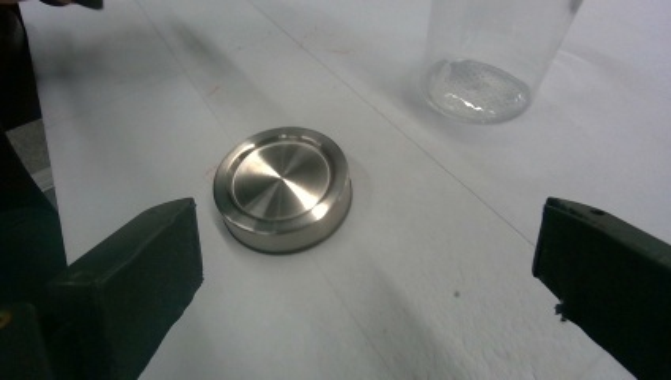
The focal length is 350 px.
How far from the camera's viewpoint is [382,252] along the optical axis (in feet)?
0.564

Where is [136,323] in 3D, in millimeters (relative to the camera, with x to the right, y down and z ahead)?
(-37, 25, 63)

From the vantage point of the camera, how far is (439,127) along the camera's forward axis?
0.726 feet

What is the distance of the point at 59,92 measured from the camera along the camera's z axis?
0.269 m

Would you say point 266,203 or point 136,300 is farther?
point 266,203

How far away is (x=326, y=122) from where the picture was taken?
230 mm

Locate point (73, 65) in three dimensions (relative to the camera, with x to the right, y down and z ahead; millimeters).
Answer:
(-222, -105, 290)

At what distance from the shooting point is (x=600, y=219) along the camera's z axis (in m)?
0.076

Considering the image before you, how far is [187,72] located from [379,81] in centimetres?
15.4

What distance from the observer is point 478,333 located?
0.481 feet

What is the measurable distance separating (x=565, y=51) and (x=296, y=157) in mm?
228

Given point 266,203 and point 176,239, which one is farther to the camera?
point 266,203

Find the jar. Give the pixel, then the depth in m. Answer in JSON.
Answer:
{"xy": [488, 54], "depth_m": 0.205}

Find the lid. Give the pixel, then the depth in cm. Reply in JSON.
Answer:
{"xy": [284, 187], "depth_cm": 17.8}

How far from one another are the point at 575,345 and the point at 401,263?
78 mm

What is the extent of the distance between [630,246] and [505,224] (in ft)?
0.381

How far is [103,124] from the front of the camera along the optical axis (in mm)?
243

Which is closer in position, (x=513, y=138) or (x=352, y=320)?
(x=352, y=320)

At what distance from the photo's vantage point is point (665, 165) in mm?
192
